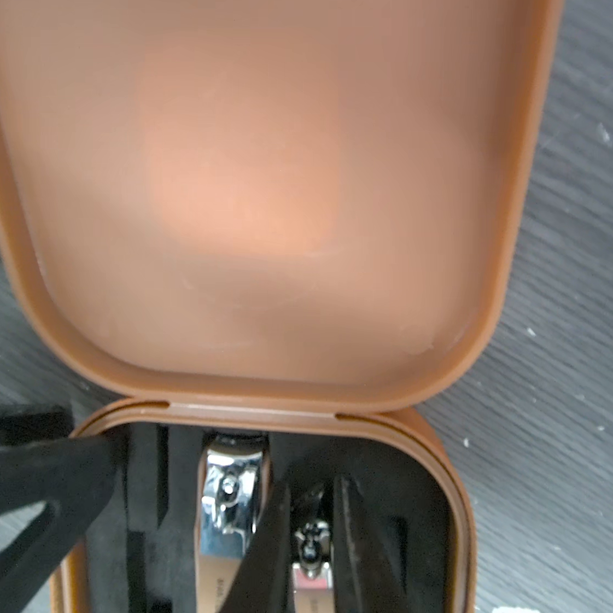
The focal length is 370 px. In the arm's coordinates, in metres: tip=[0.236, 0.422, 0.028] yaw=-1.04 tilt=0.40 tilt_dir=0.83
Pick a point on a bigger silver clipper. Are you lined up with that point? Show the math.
Bigger silver clipper: pixel (233, 496)
Spot straight below the gripper: (327, 496)
Error right in the image ≈ -0.021 m
Error up in the image ≈ 0.003 m
Image right, in the arm's axes = (cos(yaw), sin(yaw)) = (cos(-1.04), sin(-1.04)) = (0.506, -0.862)
Image up, in the arm's axes = (-sin(yaw), cos(yaw)) = (0.862, 0.506)
Move = error right × image right + error up × image up = -0.021 × (0.506, -0.862) + 0.003 × (0.862, 0.506) = (-0.008, 0.020) m
Target = tip + move = (0.236, 0.422) + (-0.008, 0.020) = (0.228, 0.442) m
Length of the move = √((-0.008)² + 0.020²) = 0.022 m
Lined up (within 0.02 m)? 0.022 ≥ 0.02, so no
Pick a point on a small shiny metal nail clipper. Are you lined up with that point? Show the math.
Small shiny metal nail clipper: pixel (309, 546)
Spot straight below the gripper: (327, 496)
Error right in the image ≈ -0.003 m
Error up in the image ≈ -0.007 m
Image right, in the arm's axes = (cos(yaw), sin(yaw)) = (cos(-1.04), sin(-1.04)) = (0.506, -0.862)
Image up, in the arm's axes = (-sin(yaw), cos(yaw)) = (0.862, 0.506)
Move = error right × image right + error up × image up = -0.003 × (0.506, -0.862) + (-0.007) × (0.862, 0.506) = (-0.008, -0.001) m
Target = tip + move = (0.236, 0.422) + (-0.008, -0.001) = (0.228, 0.421) m
Length of the move = √((-0.008)² + (-0.001)²) = 0.008 m
Lined up (within 0.02 m)? 0.008 < 0.02, so yes
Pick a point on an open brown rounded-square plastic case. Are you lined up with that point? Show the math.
Open brown rounded-square plastic case: pixel (245, 183)
Spot straight below the gripper: (327, 496)
Error right in the image ≈ -0.015 m
Error up in the image ≈ 0.071 m
Image right, in the arm's axes = (cos(yaw), sin(yaw)) = (cos(-1.04), sin(-1.04)) = (0.506, -0.862)
Image up, in the arm's axes = (-sin(yaw), cos(yaw)) = (0.862, 0.506)
Move = error right × image right + error up × image up = -0.015 × (0.506, -0.862) + 0.071 × (0.862, 0.506) = (0.054, 0.049) m
Target = tip + move = (0.236, 0.422) + (0.054, 0.049) = (0.290, 0.471) m
Length of the move = √(0.054² + 0.049²) = 0.073 m
Lined up (within 0.02 m)? 0.073 ≥ 0.02, so no
